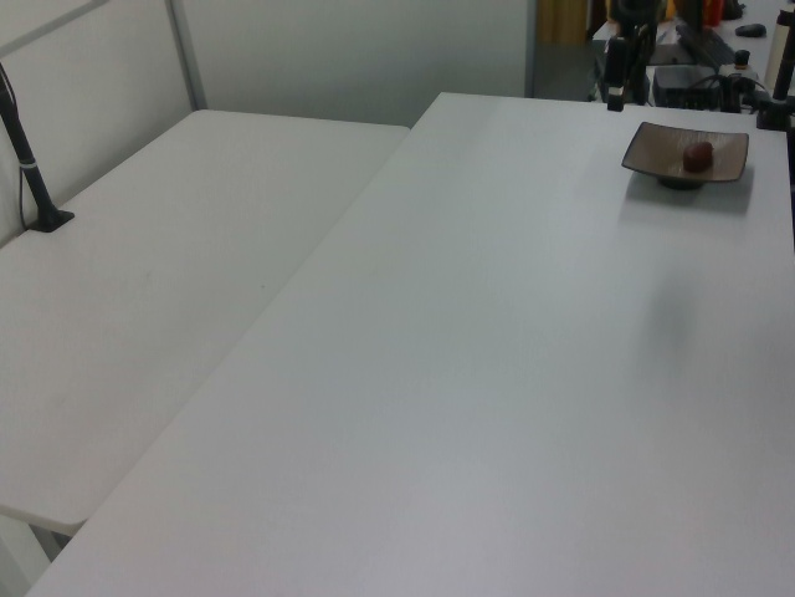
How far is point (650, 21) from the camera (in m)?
1.00
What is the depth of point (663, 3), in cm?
100.1
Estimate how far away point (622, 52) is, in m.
1.00
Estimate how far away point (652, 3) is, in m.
0.99
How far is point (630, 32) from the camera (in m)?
1.01
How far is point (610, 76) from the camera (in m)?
1.03
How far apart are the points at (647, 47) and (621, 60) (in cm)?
9.0
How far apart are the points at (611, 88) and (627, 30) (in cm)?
7.8
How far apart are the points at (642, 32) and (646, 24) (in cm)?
3.9
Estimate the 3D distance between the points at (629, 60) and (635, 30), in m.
0.04
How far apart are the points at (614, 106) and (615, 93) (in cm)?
1.7
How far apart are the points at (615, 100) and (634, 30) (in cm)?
9.3
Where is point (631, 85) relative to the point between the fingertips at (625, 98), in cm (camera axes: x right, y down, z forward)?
1.8, -2.8, 2.9
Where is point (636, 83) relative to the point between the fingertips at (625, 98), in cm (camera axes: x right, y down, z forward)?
2.4, -2.8, 2.4
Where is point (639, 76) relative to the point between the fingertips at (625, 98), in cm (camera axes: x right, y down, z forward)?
2.5, -3.7, 1.6
